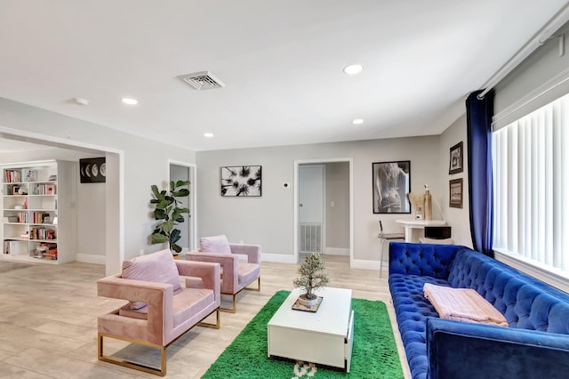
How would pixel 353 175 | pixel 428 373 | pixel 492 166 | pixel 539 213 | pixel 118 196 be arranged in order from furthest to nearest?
1. pixel 353 175
2. pixel 118 196
3. pixel 492 166
4. pixel 539 213
5. pixel 428 373

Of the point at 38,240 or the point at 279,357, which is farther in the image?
the point at 38,240

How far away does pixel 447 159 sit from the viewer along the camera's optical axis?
4.00 meters

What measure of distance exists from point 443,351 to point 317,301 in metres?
1.32

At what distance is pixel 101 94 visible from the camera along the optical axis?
2.66m

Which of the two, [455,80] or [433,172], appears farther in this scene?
[433,172]

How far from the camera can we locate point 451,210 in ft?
12.6

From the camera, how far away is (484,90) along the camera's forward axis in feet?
8.30

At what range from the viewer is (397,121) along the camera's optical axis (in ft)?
11.9

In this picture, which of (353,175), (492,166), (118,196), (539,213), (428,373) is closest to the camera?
(428,373)

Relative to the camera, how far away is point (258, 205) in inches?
217

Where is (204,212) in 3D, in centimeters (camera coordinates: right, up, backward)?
(-186, -52, -591)

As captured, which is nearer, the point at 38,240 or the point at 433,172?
the point at 433,172

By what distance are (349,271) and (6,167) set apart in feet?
25.6

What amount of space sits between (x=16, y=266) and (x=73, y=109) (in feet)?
13.7

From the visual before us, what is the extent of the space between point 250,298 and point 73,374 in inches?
73.2

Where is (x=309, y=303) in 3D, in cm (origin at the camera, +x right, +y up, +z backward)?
(23, -102, -228)

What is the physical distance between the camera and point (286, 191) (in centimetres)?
532

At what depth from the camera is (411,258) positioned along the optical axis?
3033 mm

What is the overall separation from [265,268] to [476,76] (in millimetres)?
4147

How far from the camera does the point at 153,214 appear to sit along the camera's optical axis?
15.5 feet

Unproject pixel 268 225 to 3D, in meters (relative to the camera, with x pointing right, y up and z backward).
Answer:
(-0.33, -0.77, -5.44)

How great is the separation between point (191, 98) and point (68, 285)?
3.63m
